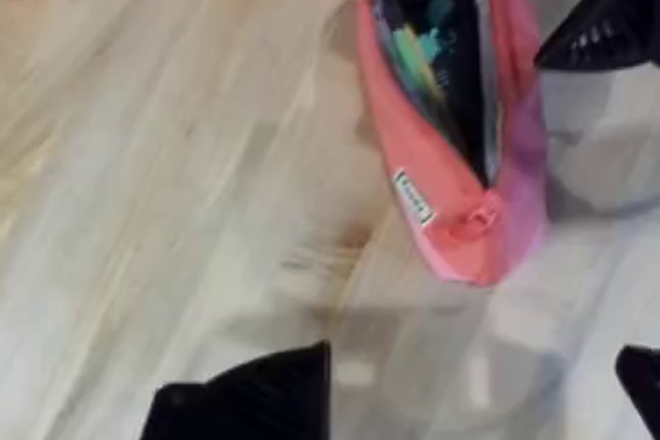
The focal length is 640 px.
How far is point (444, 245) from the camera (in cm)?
39.3
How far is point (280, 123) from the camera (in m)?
0.440
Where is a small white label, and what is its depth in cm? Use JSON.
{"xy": [416, 201], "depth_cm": 39.2}
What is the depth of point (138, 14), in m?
0.450
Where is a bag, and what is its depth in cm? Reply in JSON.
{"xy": [447, 41], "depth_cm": 40.3}
